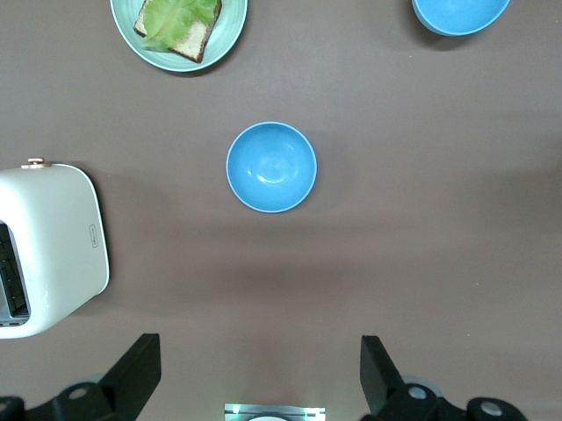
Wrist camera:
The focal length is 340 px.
**Question:** Please tell me the depth of the surface at (222, 191) as seen from the camera. Reply in plain English.
**Answer:** Looks like 56.6 cm.

**Question:** Give me the direct distance from the surface at (222, 191) to the surface at (252, 369). Reply in plain English.
**Answer:** About 34.1 cm, straight-line.

**Question:** How far away does the surface at (388, 166) sit from the point where this was shot? Reply in plain English.
**Answer:** Its depth is about 54.7 cm.

**Question:** What is the distance between the camera and the surface at (428, 267)? Reply in plain English.
**Answer:** 58.2 cm, roughly.

**Question:** depth from camera for the surface at (252, 369)
Reply in plain English.
**Answer:** Maybe 63.8 cm.

**Question:** The surface at (224, 360) or the surface at (71, 25): which one is nearer the camera? Reply in plain English.
**Answer:** Should be the surface at (71, 25).

**Question:** depth of the surface at (284, 314)
Reply in plain English.
**Answer:** Close to 61.1 cm.

